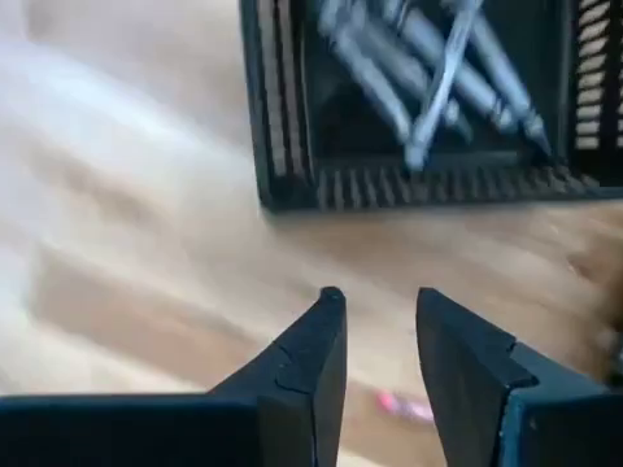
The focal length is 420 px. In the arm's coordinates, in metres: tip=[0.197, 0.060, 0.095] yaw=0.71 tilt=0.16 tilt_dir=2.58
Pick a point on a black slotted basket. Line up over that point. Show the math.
Black slotted basket: at (595, 49)
Where the gripper would land: (379, 225)
Gap right in the picture ~ 0.093 m
Gap up in the picture ~ 0.082 m
Picture right, in the arm's axes = (cos(yaw), sin(yaw)) = (cos(0.71), sin(0.71)) = (0.758, 0.652)
Picture up, in the arm's axes = (-sin(yaw), cos(yaw)) = (-0.652, 0.758)
Move = gap right * picture right + gap up * picture up = 0.093 * (0.758, 0.652) + 0.082 * (-0.652, 0.758) = (0.017, 0.123) m
Target = tip + move = (0.197, 0.060) + (0.017, 0.123) = (0.214, 0.183) m
Distance to move = sqrt(0.017**2 + 0.123**2) = 0.124 m
Lined up to begin with (within 0.02 m)? 0.124 >= 0.02, so no
